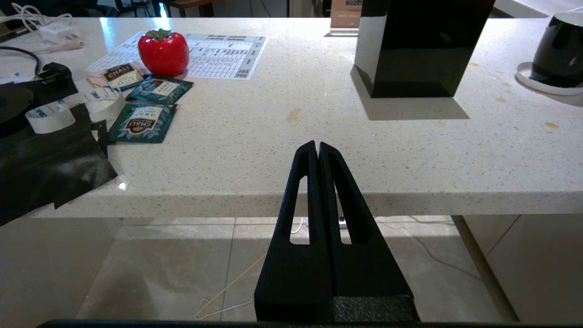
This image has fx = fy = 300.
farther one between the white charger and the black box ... The white charger
